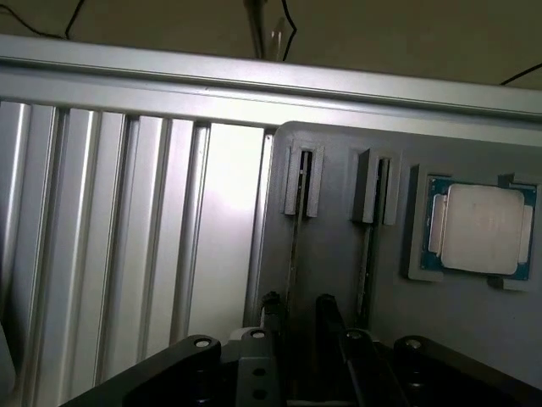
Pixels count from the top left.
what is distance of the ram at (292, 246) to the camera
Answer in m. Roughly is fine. 0.17 m
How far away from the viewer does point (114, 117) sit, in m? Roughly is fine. 0.19 m
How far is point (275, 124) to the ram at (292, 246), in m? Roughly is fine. 0.07 m
